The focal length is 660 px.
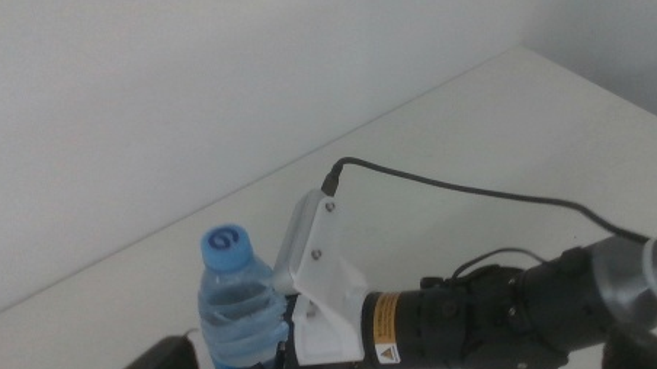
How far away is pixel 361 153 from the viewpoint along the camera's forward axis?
77.7 cm

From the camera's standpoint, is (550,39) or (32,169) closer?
(32,169)

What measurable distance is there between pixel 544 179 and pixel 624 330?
628 mm

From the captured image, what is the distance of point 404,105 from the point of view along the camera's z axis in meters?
0.83

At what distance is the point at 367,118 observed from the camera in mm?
802

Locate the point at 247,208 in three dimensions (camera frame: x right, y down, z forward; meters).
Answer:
(-0.088, 0.026, 0.727)

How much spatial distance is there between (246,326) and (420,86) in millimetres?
470

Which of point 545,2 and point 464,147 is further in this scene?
point 545,2

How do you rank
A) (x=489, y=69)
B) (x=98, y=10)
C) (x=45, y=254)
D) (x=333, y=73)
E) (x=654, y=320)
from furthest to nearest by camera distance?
(x=489, y=69) > (x=333, y=73) > (x=45, y=254) > (x=98, y=10) > (x=654, y=320)

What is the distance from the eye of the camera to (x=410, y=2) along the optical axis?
73.8 centimetres

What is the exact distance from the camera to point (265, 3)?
627 mm

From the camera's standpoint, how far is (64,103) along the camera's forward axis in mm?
563

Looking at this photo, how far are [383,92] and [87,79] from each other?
0.35 m

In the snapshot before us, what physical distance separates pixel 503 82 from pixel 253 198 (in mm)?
364

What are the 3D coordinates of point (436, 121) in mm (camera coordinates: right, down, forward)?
(133, -78, 806)

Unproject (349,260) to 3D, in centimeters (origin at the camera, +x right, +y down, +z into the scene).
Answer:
(2.1, 7.6, 65.4)

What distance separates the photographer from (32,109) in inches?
21.65

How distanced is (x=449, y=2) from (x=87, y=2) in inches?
16.43

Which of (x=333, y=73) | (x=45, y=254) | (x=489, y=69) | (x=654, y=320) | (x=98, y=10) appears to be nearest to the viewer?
(x=654, y=320)

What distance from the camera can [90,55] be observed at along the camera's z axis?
554 mm

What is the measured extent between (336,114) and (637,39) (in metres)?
0.48

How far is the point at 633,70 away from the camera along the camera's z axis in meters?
0.96

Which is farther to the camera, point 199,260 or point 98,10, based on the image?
point 199,260
